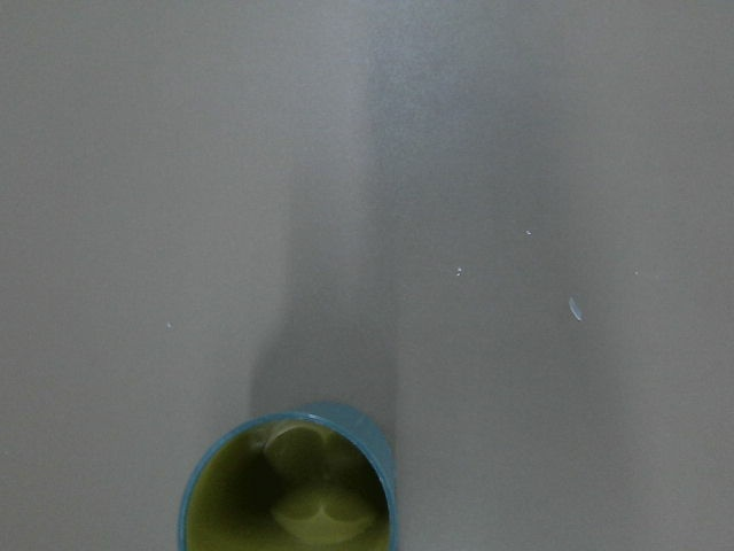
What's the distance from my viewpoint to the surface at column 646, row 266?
299 millimetres

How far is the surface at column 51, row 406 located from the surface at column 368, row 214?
217 millimetres

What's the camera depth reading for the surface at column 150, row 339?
311 millimetres

